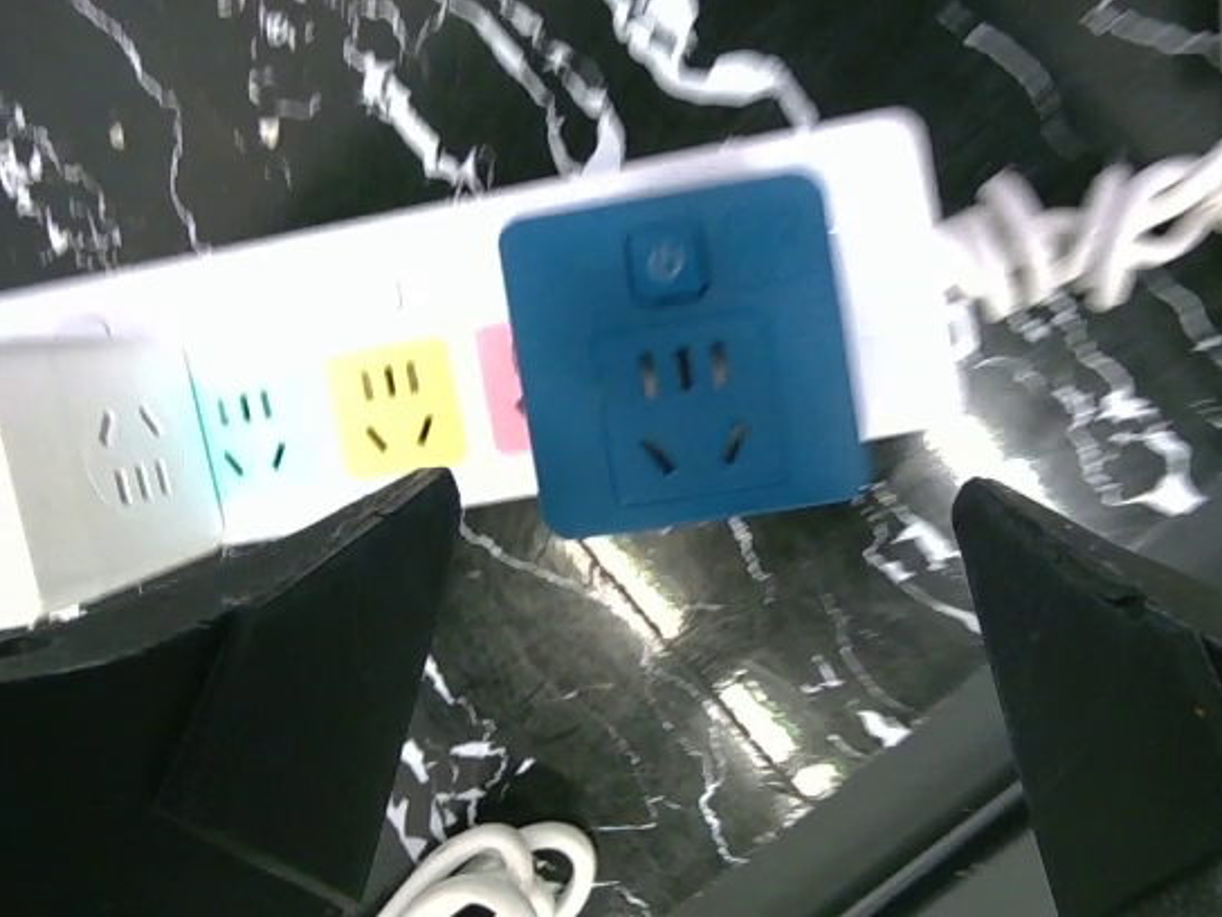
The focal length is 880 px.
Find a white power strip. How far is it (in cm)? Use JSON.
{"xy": [304, 320], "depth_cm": 22.9}
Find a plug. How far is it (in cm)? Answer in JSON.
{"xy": [104, 491], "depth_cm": 19.9}
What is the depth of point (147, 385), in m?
0.218
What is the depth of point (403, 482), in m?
0.135
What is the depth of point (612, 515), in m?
0.158
